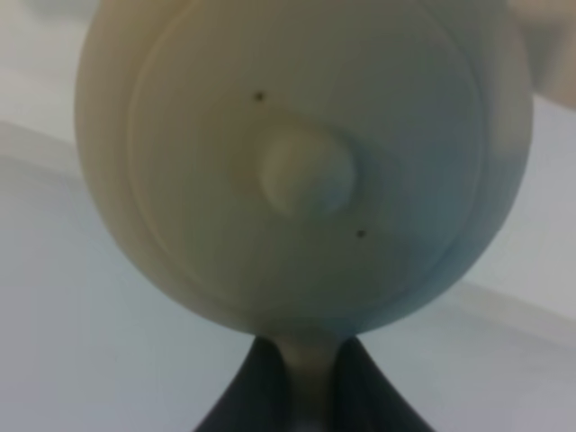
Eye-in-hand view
Find the depth of the spot at <557, 310>. Use mm. No need to be exact. Return JSON.
=> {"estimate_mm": 348}
Please tell me the depth of the spot at <98, 374> as seen from the camera. Use mm. No need to be exact. Return JSON.
=> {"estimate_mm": 341}
From the camera's viewpoint, is the spot at <547, 393> closer in than the spot at <562, 135>? Return JSON.
=> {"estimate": false}
distance camera the spot at <18, 249>
Use mm. No need to be exact. Return JSON.
=> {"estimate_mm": 312}
Please give distance of the spot at <557, 310> from the spot at <562, 135>. Use mm. No need to be exact. Return JSON.
=> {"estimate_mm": 162}
Camera distance of the spot at <211, 373> in mm? No need to be exact. Return JSON.
=> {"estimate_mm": 349}
camera to the spot at <42, 200> distance pls
Use mm. No need to be exact. Return JSON.
=> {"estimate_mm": 309}
